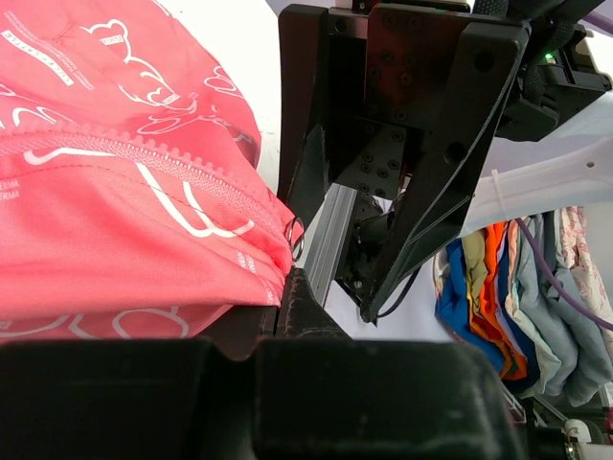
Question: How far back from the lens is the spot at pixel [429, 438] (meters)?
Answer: 0.029

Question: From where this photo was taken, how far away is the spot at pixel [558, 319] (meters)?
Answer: 0.650

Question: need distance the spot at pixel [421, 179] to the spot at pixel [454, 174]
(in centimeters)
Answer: 1.2

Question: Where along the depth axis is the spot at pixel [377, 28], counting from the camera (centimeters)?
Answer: 15.3

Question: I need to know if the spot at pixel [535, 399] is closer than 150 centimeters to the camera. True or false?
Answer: True.

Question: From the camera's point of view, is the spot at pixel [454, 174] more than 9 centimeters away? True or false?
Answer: True.

